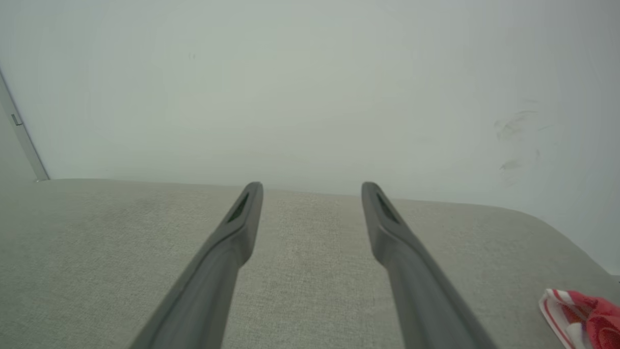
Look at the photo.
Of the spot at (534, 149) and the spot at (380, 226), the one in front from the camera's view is the spot at (380, 226).
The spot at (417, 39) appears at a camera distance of 0.501m.
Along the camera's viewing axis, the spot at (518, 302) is 0.253m out.
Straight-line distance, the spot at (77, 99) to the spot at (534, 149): 1.178m.
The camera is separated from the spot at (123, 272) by 0.283m.
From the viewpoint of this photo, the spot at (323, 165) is 0.639m away.
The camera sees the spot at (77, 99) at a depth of 0.678m.
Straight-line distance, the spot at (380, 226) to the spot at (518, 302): 0.284m.
